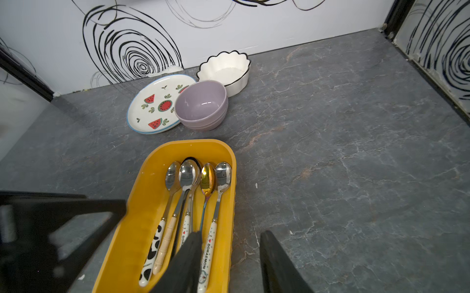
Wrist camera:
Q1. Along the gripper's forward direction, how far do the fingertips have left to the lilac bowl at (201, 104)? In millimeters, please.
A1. 323 mm

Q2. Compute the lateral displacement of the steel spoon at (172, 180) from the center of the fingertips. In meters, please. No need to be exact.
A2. left by 0.11 m

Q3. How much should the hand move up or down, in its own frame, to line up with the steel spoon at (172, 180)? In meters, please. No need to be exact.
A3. down by 0.10 m

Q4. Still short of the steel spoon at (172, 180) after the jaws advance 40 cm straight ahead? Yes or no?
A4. no

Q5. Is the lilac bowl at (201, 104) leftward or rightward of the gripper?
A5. left

